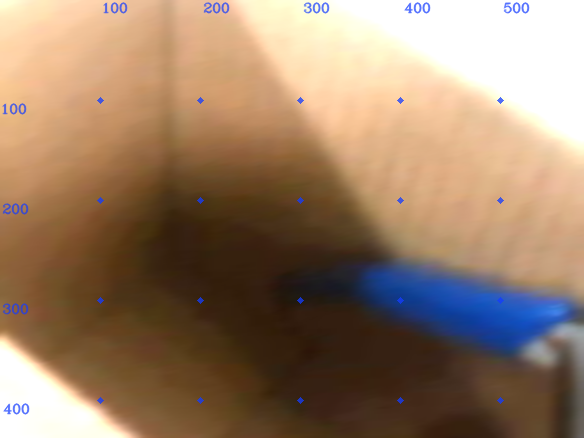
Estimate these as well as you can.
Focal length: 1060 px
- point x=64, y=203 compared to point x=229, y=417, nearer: Point x=64, y=203
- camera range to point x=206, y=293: 343 mm
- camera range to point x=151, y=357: 330 mm
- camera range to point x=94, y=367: 325 mm
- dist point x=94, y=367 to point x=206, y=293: 42 mm
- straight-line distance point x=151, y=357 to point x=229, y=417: 31 mm
